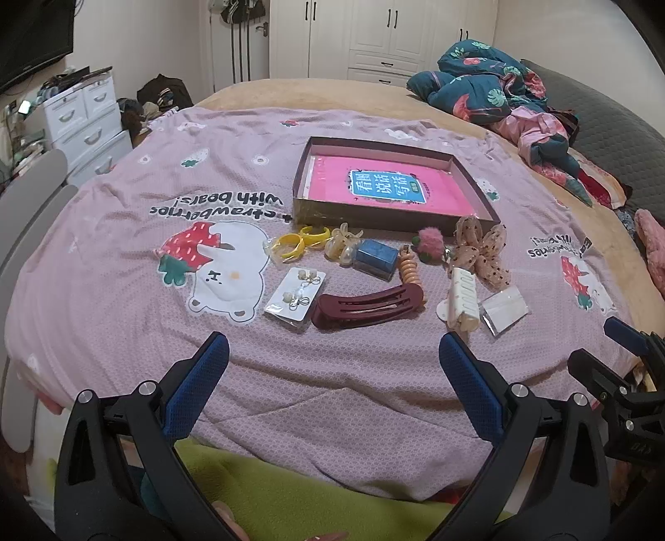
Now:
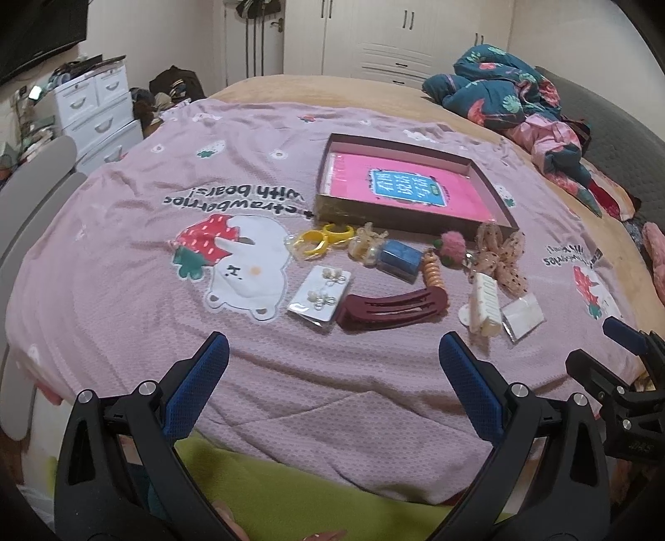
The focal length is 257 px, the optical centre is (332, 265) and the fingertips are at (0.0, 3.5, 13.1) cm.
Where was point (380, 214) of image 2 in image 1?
[359, 215]
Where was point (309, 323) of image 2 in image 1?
[284, 323]
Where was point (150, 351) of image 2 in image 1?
[139, 354]
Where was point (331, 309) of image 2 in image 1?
[305, 309]
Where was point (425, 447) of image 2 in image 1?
[404, 443]
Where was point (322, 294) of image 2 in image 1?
[297, 295]
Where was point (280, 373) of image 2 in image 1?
[257, 372]
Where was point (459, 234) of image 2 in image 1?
[436, 230]
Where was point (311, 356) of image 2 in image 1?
[287, 355]
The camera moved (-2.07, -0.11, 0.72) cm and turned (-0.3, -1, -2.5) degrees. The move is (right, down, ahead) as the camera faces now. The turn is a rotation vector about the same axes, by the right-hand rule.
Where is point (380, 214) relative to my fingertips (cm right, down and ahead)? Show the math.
In image 1: (359, 215)
Lens distortion: too large to triangulate
Depth ~ 31.2 cm
Right of the camera ~ 6.1 cm
Down from the camera ~ -6.3 cm
Offset = (right, down, depth) - fingertips = (6.1, -6.3, 31.2) - (0.0, 3.5, 13.1) = (6.1, -9.8, 18.1) cm
Between the fingers? no
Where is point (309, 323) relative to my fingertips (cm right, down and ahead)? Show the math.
In image 1: (284, 323)
Lens distortion: small
Corrected for the turn = (284, 323) rotated by (0.3, 1, 2.5) degrees = (286, 319)
Parallax in x = 286 - 309 = -23 px
Pixels from centre = 286 - 332 = -46 px
Depth = (focal length * move right - pixels from centre * move ahead) / parallax = (257 * (-2.07) - (-46) * 0.72) / (-23) = (-531.99 - (-33.12)) / (-23) = -498.87 / (-23) = 21.7 cm
Right of the camera = (x - centre x) * depth / focal length = (309 - 332) * 21.7 / 257 = -1.9 cm
Down from the camera = (y - centre y) * depth / focal length = (323 - 265) * 21.7 / 257 = 4.9 cm
Offset = (right, down, depth) - fingertips = (-1.9, 4.9, 21.7) - (0.0, 3.5, 13.1) = (-1.9, 1.4, 8.6) cm
Between the fingers? no
